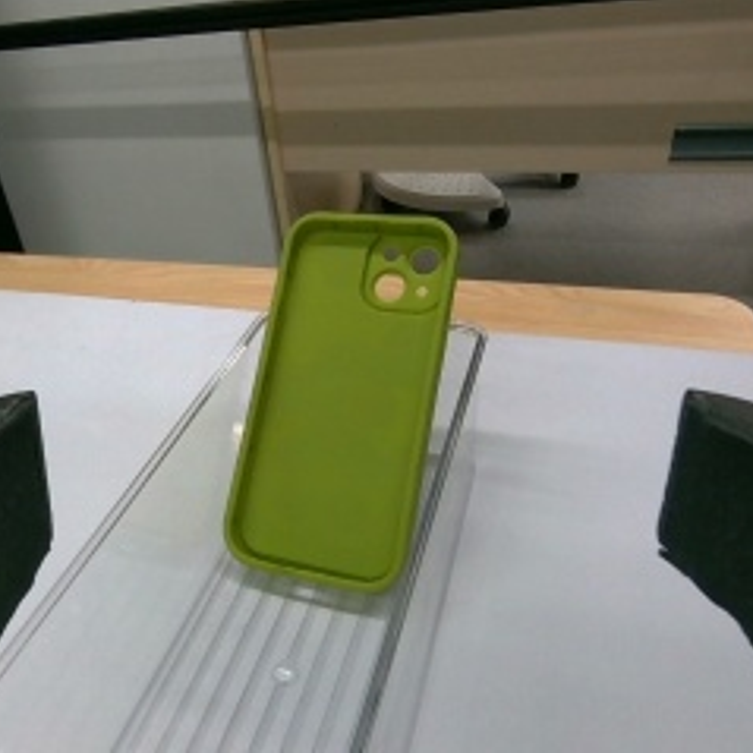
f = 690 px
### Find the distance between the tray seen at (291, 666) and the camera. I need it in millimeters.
Approximately 246 mm.

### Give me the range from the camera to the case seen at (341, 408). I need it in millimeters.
Approximately 284 mm.

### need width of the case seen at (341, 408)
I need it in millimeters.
Approximately 76 mm.

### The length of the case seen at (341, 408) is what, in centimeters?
Approximately 15.4 cm.

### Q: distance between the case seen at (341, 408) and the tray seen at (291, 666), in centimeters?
Approximately 10.1 cm.

